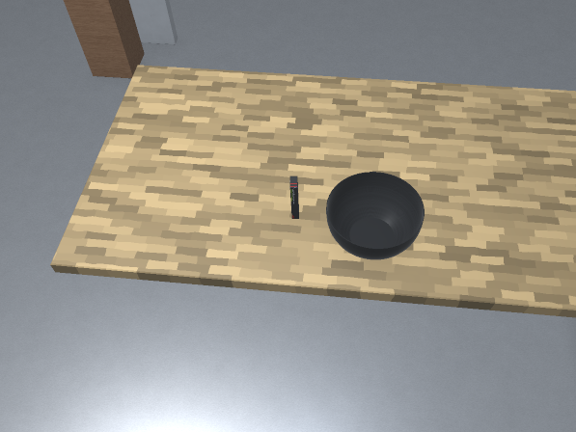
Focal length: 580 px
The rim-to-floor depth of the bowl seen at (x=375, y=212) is 8 centimetres.
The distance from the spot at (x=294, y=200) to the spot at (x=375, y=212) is 17 centimetres.
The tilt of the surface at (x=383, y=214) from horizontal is 35 deg.
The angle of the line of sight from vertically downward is 38 deg.
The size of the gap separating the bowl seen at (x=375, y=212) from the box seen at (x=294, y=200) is 6 centimetres.
